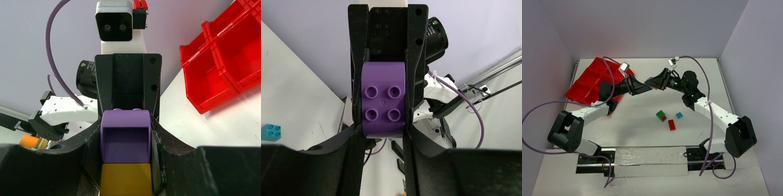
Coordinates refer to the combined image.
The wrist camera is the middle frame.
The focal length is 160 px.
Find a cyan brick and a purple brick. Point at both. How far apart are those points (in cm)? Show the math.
Cyan brick: at (270, 132), depth ≈ 35.4 cm
Purple brick: at (383, 98), depth ≈ 11.5 cm
Offset in the image plane ≈ 27.4 cm
Depth offset = 35.4 − 11.5 = 23.9 cm
Distance = √(offset in the image plane² + depth offset²) = √(27.4² + 23.9²) = 36.4 cm
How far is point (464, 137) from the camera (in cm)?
115.0
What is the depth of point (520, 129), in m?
1.179
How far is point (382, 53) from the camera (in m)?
0.176
